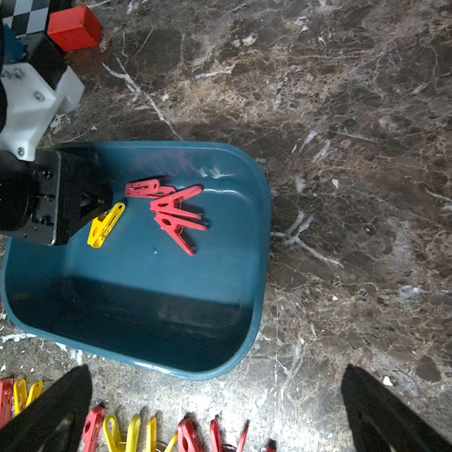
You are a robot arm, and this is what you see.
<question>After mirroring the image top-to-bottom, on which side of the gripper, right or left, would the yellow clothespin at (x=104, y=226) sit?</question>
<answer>left</answer>
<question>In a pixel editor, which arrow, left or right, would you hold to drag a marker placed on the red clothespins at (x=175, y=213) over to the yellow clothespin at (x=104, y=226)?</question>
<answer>left</answer>
